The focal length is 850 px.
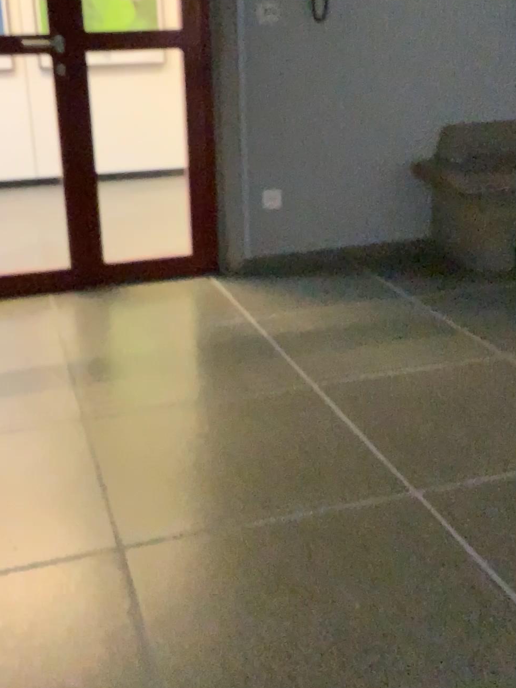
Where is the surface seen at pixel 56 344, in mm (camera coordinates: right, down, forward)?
(-724, 1, 3067)

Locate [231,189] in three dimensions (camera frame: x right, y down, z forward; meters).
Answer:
(-0.12, -0.70, 3.84)

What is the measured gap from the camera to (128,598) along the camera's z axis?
1750mm

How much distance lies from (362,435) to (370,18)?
2190 mm

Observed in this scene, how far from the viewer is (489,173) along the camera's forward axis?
3.67 metres

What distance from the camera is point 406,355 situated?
9.63 ft

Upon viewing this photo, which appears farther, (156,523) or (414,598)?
(156,523)

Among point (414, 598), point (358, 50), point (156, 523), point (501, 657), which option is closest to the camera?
point (501, 657)

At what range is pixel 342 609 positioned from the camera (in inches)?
67.7

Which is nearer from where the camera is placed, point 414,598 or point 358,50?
point 414,598

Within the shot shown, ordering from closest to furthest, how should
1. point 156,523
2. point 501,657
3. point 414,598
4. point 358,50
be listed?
point 501,657 < point 414,598 < point 156,523 < point 358,50

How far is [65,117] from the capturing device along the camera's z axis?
354cm

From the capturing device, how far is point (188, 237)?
3.93 m

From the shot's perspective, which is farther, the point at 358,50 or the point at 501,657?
the point at 358,50

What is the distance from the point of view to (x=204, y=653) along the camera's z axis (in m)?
1.61

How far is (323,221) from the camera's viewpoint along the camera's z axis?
13.2 ft

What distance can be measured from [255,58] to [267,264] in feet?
3.06

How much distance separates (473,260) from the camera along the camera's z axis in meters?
3.81

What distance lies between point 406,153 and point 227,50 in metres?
1.00

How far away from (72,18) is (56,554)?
240cm

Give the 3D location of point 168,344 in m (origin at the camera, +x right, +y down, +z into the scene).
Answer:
(-0.32, 0.00, 3.05)

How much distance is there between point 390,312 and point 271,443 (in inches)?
46.6

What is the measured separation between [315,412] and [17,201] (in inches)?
73.7
